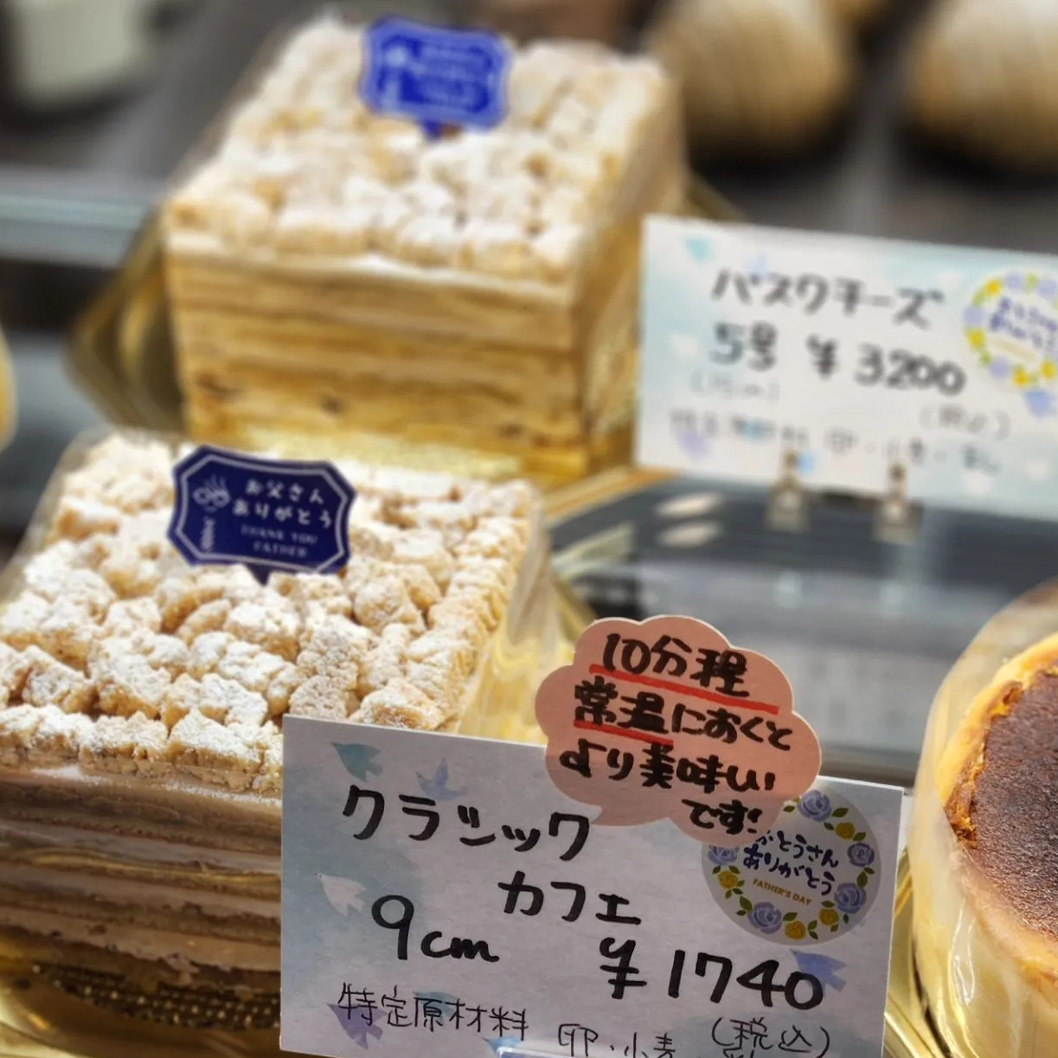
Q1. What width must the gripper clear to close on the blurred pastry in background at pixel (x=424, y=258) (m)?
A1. Approx. 0.095 meters.

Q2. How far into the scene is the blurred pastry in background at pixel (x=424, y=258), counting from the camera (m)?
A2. Approx. 0.573 meters.

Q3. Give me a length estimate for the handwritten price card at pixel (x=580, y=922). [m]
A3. Approx. 0.094 meters.

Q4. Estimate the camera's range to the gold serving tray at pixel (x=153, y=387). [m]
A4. Approx. 0.622 meters.

